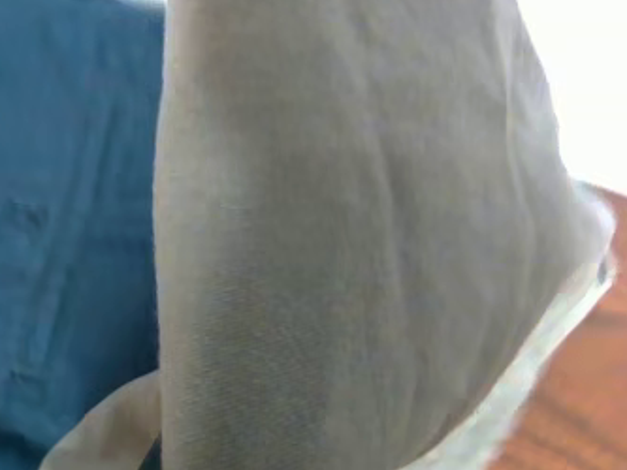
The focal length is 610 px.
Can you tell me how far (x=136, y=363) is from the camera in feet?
0.79

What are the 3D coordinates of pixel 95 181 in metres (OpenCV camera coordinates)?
(-0.092, -0.023, 0.248)

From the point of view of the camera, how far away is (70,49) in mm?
249

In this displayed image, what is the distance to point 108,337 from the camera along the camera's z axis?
0.786ft

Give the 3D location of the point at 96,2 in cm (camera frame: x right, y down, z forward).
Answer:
(-9.3, -10.0, 25.2)

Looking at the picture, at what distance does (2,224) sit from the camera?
23.9cm

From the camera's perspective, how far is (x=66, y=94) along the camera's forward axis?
0.25m

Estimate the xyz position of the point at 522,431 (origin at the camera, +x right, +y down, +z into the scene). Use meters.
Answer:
(0.098, 0.094, 0.311)

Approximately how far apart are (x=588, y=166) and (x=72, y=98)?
0.27 meters

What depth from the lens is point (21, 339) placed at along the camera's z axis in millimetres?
232

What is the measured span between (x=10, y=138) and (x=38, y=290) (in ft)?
0.22

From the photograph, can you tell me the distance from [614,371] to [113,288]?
0.25 metres

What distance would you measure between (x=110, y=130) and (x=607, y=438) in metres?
0.27

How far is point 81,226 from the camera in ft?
0.81

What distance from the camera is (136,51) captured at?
9.92 inches

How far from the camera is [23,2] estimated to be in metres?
0.25
